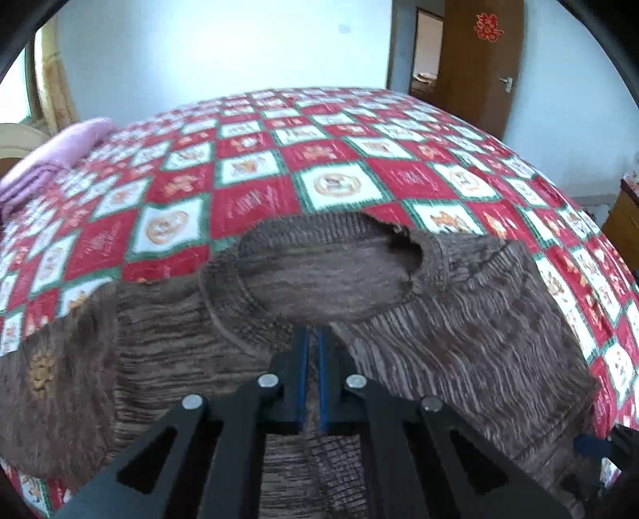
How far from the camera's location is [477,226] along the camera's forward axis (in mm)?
221

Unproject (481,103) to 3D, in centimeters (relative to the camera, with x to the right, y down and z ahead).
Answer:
(160.6, -159.5, 145.5)

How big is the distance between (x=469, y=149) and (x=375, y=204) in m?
0.381

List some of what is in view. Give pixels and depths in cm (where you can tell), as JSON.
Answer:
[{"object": "brown door", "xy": [479, 60]}, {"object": "brown knit sweater", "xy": [459, 339], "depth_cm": 13.0}]

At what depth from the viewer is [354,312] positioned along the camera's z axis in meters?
0.157

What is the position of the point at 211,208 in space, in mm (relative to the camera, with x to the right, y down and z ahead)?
(-108, -69, 244)

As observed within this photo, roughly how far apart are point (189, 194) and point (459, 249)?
0.299m

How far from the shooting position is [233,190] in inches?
10.46

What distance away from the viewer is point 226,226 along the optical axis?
223mm

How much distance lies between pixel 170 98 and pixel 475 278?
192.4 cm

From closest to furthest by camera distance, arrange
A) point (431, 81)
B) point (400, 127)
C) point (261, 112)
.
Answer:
point (400, 127) → point (261, 112) → point (431, 81)

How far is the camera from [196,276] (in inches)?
6.76

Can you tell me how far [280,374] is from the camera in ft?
0.251

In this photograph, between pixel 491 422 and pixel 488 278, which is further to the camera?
pixel 488 278

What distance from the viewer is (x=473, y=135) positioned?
19.07 inches

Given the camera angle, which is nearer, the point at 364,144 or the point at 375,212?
the point at 375,212

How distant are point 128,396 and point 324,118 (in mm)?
555

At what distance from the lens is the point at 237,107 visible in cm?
58.0
